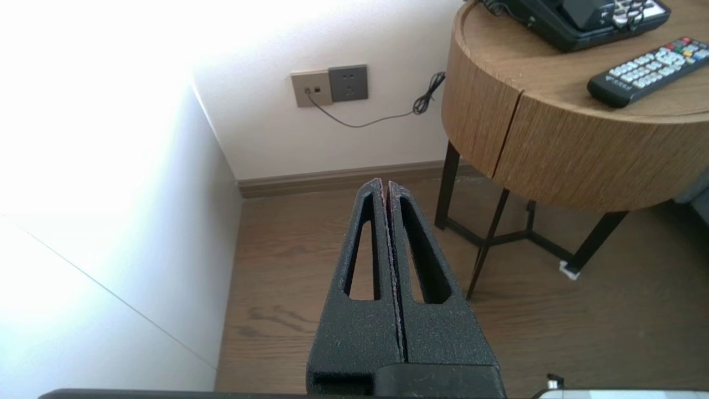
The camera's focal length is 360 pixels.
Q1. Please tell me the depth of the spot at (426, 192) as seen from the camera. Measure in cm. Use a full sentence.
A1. Measured from the camera, the spot at (426, 192) is 108 cm away.

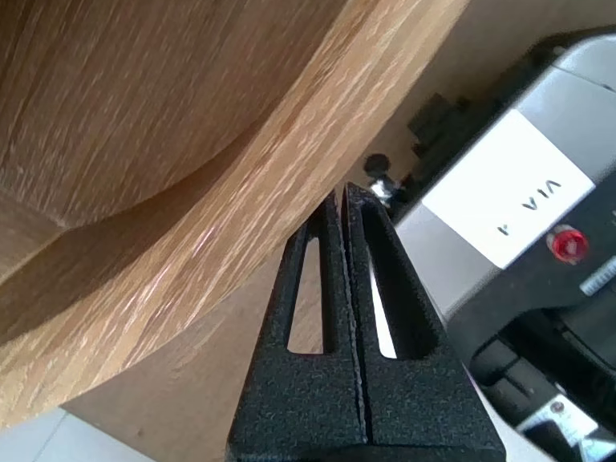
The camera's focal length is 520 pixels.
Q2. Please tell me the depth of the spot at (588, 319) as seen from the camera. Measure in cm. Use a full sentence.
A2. Measured from the camera, the spot at (588, 319) is 52 cm away.

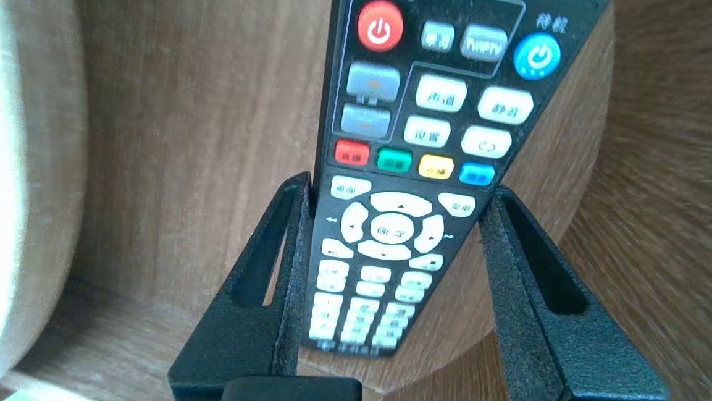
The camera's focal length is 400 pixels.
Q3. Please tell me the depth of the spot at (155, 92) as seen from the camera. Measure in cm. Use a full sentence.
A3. Measured from the camera, the spot at (155, 92) is 20 cm away.

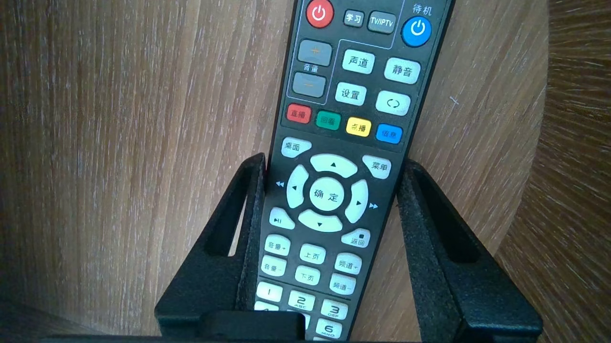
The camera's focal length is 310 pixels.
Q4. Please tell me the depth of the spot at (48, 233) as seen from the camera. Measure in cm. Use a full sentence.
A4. Measured from the camera, the spot at (48, 233) is 17 cm away.

